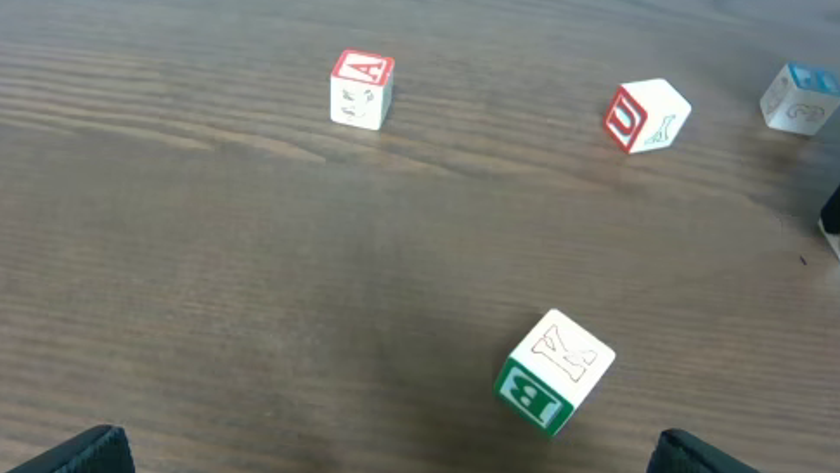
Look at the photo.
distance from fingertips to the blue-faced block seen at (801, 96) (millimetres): 380
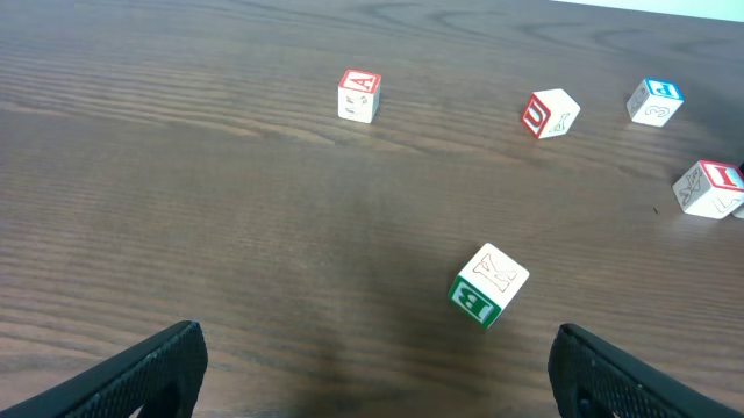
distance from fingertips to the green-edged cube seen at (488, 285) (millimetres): 125
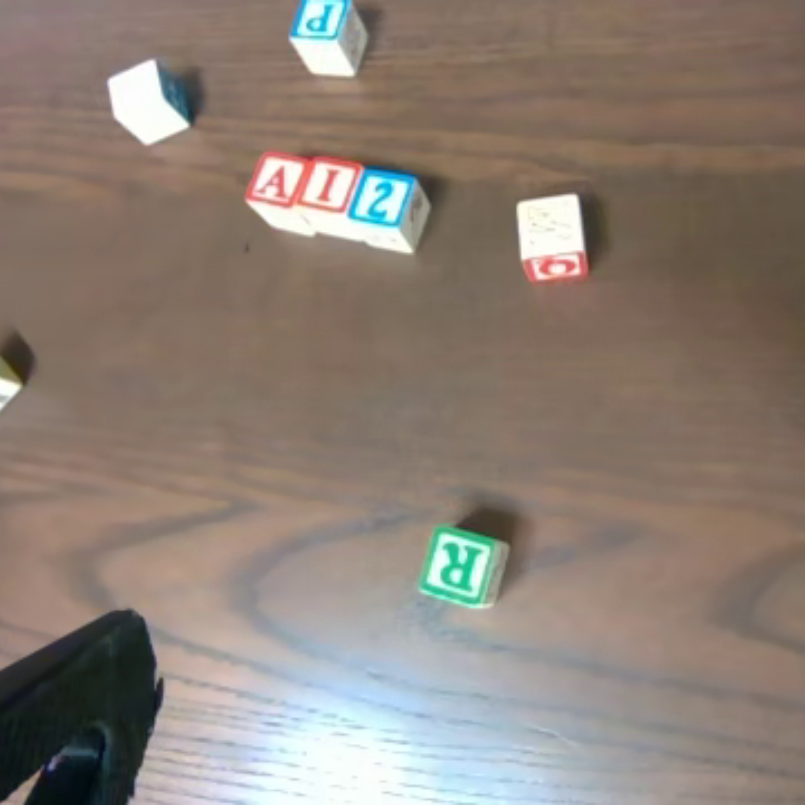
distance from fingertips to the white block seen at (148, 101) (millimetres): 427
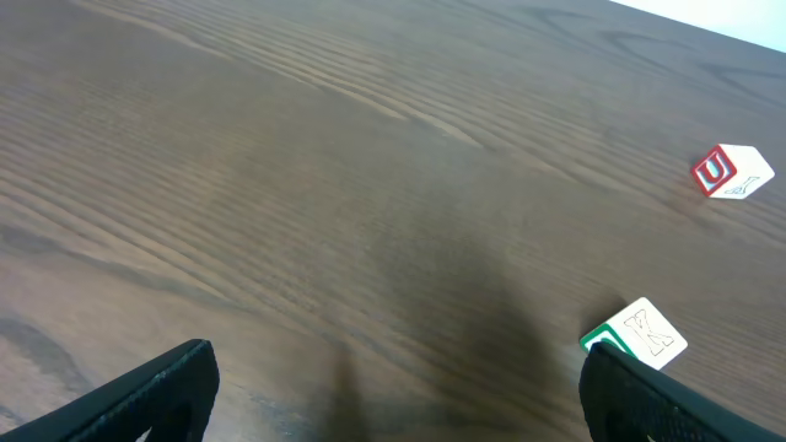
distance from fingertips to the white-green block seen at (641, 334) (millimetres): 158
